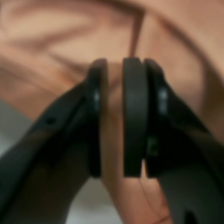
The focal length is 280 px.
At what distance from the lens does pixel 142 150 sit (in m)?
0.094

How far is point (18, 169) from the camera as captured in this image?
6.8 centimetres

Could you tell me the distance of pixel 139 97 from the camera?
0.296ft

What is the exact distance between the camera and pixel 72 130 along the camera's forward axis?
8.6 centimetres

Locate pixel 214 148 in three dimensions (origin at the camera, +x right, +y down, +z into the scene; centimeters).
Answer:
(2.7, 1.0, 7.3)

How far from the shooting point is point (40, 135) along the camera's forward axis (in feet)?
0.262

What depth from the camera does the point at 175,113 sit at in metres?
0.088

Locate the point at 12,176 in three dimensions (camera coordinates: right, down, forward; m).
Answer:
(-0.023, 0.015, 0.066)

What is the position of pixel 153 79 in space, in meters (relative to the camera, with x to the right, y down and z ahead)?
(0.015, -0.011, 0.095)

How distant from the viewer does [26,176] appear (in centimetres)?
6.7

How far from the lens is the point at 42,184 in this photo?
0.243 feet

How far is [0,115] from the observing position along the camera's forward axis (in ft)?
0.635
